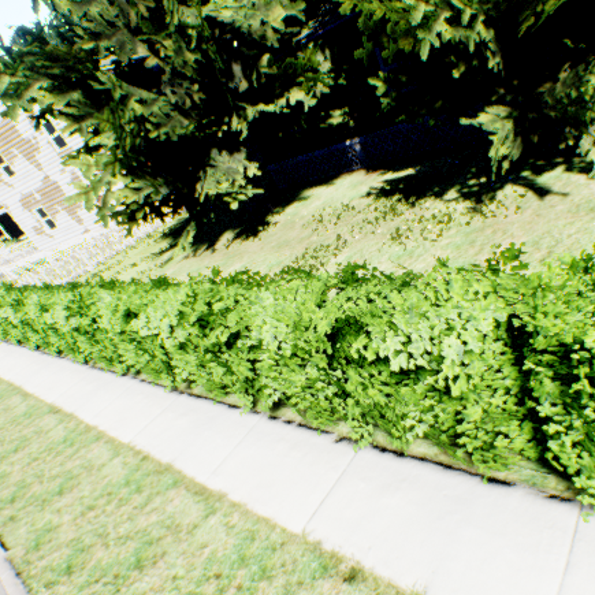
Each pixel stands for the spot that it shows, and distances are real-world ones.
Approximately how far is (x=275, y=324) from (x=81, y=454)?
195 inches

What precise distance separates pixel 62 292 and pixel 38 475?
16.8 ft

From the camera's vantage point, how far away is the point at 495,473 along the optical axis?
11.9ft

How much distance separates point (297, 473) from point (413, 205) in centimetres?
797

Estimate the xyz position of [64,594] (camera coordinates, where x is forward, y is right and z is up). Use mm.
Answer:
(4879, -2530, -3278)

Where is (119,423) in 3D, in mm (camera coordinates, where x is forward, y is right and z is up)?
(7781, -3013, -2198)

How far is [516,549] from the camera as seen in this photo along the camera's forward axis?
3.03 m

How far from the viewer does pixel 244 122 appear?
12.8m

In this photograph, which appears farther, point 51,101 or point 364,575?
point 51,101

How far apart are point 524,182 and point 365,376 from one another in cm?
739

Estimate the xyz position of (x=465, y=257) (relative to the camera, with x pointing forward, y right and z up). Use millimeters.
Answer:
(7448, 2965, 681)

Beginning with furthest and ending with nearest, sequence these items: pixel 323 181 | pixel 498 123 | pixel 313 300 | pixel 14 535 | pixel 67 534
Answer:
1. pixel 323 181
2. pixel 498 123
3. pixel 14 535
4. pixel 67 534
5. pixel 313 300

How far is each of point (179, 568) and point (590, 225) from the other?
7.33m

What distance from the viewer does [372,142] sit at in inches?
635

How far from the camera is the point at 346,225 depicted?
11.9 metres

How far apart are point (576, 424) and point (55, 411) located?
975 cm

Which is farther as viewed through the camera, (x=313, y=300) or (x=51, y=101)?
(x=51, y=101)

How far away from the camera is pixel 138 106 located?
40.2 feet

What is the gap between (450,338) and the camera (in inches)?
119

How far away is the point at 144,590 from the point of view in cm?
440

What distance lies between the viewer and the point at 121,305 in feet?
25.6

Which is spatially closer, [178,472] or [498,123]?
[178,472]

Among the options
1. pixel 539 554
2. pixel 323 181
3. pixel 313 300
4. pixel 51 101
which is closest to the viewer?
pixel 539 554
